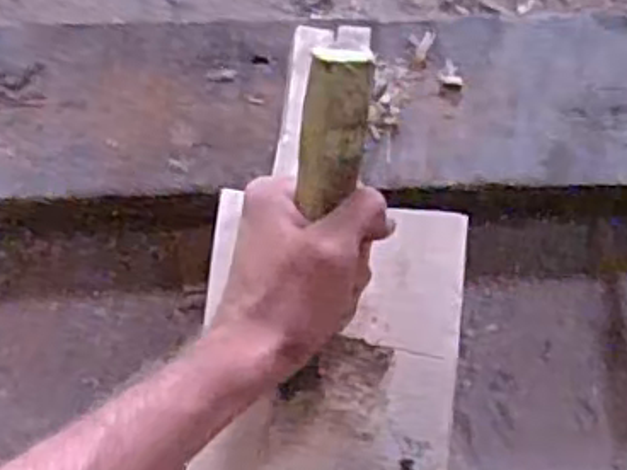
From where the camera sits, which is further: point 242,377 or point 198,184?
point 198,184

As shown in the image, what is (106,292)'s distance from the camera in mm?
631

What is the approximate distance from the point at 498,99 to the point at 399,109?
0.196ft

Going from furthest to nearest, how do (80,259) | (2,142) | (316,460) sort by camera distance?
(80,259)
(2,142)
(316,460)

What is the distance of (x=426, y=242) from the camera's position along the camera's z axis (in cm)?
51.5

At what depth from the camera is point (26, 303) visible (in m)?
0.623

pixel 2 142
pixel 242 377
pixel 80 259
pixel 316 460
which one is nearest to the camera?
pixel 242 377

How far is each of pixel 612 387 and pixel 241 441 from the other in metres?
0.271

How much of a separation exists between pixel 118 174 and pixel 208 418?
202 mm

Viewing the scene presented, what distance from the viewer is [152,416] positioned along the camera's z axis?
38.5 centimetres

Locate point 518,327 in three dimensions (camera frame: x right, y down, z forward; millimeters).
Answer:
(133, 60, 630)

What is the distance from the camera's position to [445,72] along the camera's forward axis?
597mm

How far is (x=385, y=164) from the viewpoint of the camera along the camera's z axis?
1.926 feet

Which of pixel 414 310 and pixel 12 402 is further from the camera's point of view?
pixel 12 402

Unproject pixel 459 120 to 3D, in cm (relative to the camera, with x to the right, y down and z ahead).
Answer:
(8.8, -7.0, 59.2)

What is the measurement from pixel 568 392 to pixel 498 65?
0.214 metres

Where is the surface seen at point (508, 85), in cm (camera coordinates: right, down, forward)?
(11.8, -9.0, 59.1)

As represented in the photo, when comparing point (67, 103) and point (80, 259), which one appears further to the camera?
point (80, 259)

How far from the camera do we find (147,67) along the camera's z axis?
1.898 ft

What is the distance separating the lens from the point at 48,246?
0.631m

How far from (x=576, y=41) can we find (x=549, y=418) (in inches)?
9.31

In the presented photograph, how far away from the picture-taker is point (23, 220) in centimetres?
63.1

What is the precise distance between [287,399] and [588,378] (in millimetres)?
233
